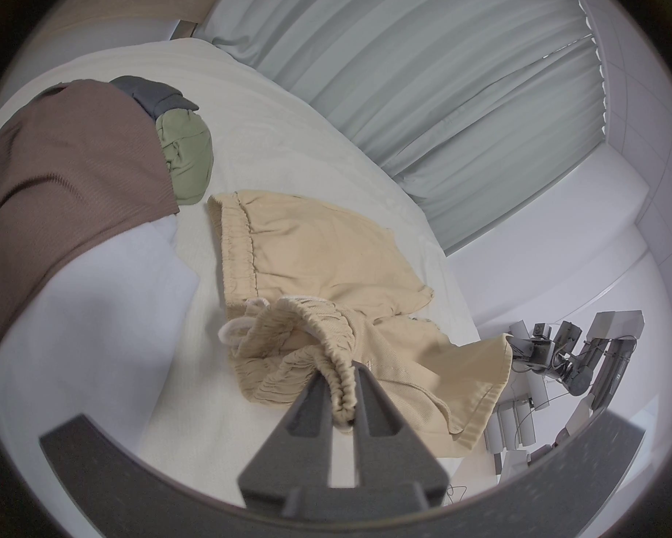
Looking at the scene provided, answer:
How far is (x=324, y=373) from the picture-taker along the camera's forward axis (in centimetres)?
7.4

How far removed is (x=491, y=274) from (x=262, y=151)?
2273mm

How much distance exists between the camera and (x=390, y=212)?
68.8 cm

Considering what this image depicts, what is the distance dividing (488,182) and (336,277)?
5.970 feet

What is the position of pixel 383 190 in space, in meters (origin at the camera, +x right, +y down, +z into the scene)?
(0.220, -0.360, 0.819)

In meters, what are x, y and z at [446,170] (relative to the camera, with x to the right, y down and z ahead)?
(0.830, -0.734, 1.195)

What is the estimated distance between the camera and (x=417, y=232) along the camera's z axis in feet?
2.84

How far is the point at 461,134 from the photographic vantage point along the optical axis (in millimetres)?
951

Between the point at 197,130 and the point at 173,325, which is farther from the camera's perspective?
the point at 197,130

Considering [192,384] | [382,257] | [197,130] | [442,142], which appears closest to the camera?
[192,384]

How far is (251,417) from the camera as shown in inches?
4.60

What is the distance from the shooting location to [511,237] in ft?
4.99

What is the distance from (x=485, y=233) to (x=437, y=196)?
875 millimetres

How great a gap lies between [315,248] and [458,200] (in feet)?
5.79

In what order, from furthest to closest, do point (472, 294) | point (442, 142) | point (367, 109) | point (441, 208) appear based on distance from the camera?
point (472, 294) > point (441, 208) > point (442, 142) > point (367, 109)

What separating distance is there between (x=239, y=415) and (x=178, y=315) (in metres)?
0.09

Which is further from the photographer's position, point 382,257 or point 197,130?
point 382,257

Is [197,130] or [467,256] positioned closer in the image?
[197,130]

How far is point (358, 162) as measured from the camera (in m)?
0.79

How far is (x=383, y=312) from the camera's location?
0.893 feet

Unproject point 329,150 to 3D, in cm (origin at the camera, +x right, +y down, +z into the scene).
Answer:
(-2.3, -39.6, 57.2)

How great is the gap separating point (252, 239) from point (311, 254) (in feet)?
0.22

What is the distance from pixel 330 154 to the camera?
1.833ft
